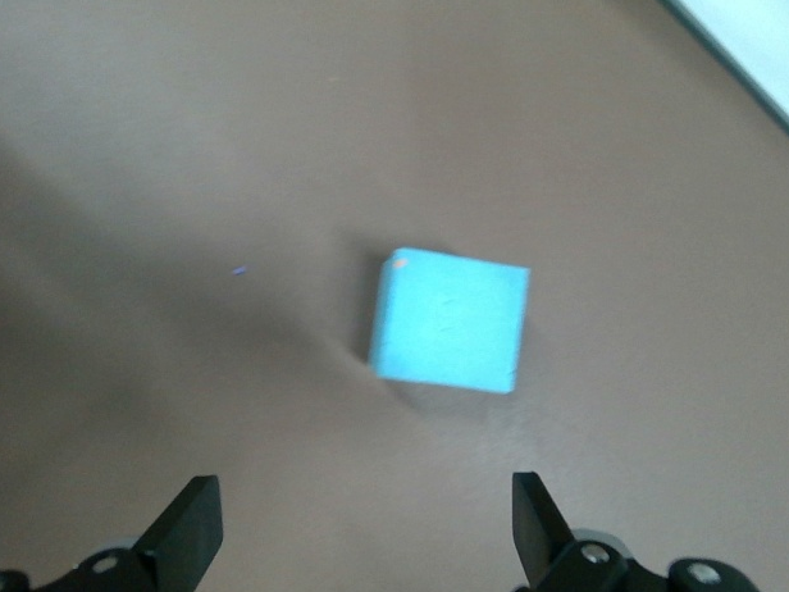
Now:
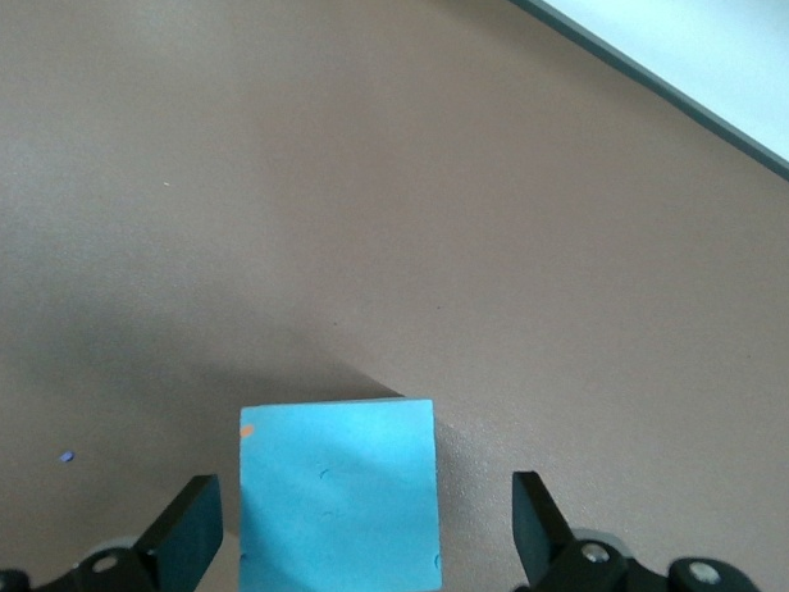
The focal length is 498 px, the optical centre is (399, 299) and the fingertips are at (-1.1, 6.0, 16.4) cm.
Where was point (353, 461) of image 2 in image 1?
[466, 299]
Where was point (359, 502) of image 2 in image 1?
[465, 326]
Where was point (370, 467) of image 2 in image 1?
[477, 305]
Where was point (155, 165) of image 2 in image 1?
[325, 61]
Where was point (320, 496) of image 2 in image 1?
[441, 317]
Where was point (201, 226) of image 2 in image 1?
[354, 119]
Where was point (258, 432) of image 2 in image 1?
[406, 266]
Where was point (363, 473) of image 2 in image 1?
[471, 308]
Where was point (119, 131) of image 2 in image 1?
[303, 27]
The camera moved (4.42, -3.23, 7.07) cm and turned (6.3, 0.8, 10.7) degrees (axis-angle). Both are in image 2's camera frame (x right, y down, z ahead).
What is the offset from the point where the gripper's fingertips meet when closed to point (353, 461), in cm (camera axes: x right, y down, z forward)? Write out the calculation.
In image 1: (466, 299)
Lens distortion: small
With the camera's turn undone = (466, 299) rotated by (-6.3, -0.8, -10.7) degrees = (463, 342)
Disparity in y = 342 − 461 = -119 px
Pixels from centre = 342 − 299 = 43 px
Depth = (focal length × move down − pixels from centre × move ahead) ÷ disparity = (498 × (-3.23) − 43 × 7.07) ÷ (-119) = (-1608.54 − 304.01) ÷ (-119) = -1912.55 ÷ (-119) = 16.1 cm
Right of the camera = (x − centre x) × depth ÷ focal length = (353 − 399) × 16.1 ÷ 498 = -1.5 cm
Down from the camera = (y − centre y) × depth ÷ focal length = (461 − 299) × 16.1 ÷ 498 = 5.2 cm
From the fingertips = (right, down, depth) − fingertips = (-1.5, 5.2, 16.1) − (-1.1, 6.0, 16.4) = (-0.4, -0.8, -0.3) cm
If I closed now, would that point be between the fingertips? yes
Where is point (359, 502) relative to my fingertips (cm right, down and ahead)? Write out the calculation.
In image 1: (465, 326)
Lens distortion: small
With the camera's turn undone = (465, 326) rotated by (-6.3, -0.8, -10.7) degrees = (468, 369)
Disparity in y = 369 − 502 = -133 px
Pixels from centre = 369 − 299 = 70 px
Depth = (focal length × move down − pixels from centre × move ahead) ÷ disparity = (498 × (-3.23) − 70 × 7.07) ÷ (-133) = (-1608.54 − 494.9) ÷ (-133) = -2103.44 ÷ (-133) = 15.8 cm
Right of the camera = (x − centre x) × depth ÷ focal length = (359 − 399) × 15.8 ÷ 498 = -1.3 cm
Down from the camera = (y − centre y) × depth ÷ focal length = (502 − 299) × 15.8 ÷ 498 = 6.4 cm
From the fingertips = (right, down, depth) − fingertips = (-1.3, 6.4, 15.8) − (-1.1, 6.0, 16.4) = (-0.2, 0.4, -0.6) cm
If I closed now, would that point be between the fingertips? yes
